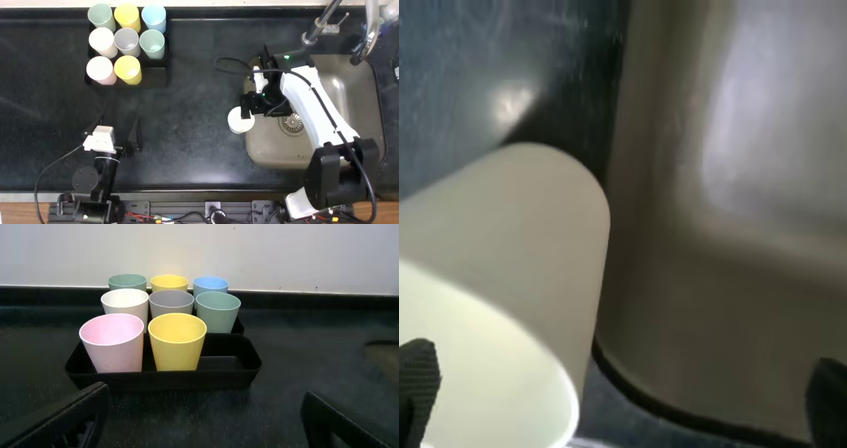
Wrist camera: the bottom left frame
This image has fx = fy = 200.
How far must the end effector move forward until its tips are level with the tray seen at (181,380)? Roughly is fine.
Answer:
14 centimetres
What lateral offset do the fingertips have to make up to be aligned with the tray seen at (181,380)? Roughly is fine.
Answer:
3 centimetres left
